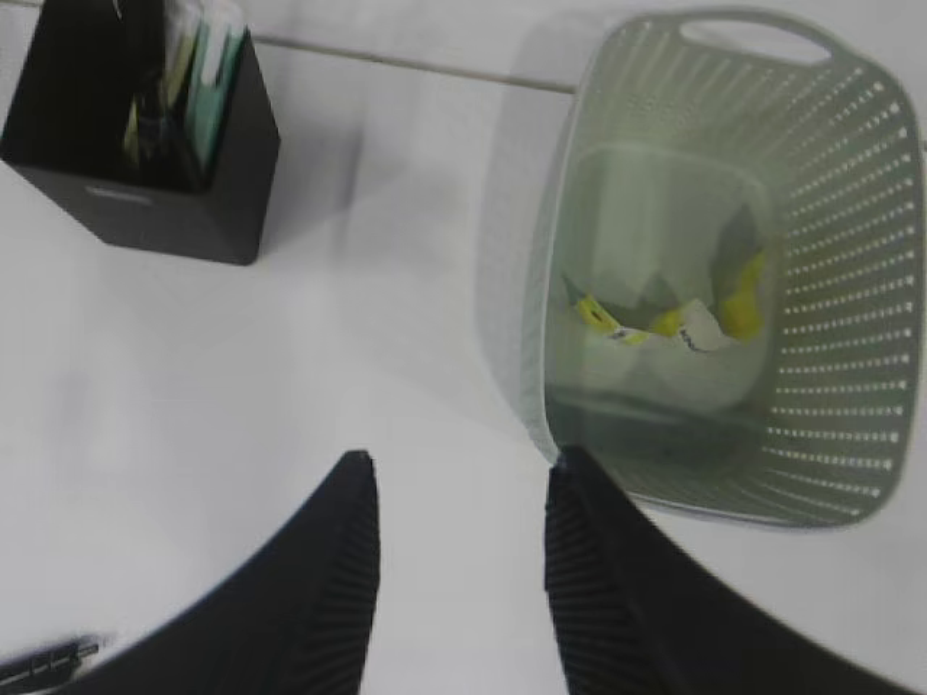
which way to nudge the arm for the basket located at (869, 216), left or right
right

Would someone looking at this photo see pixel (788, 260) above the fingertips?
yes

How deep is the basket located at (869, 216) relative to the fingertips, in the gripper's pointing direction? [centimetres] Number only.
21.1

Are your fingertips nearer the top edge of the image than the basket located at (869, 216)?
no

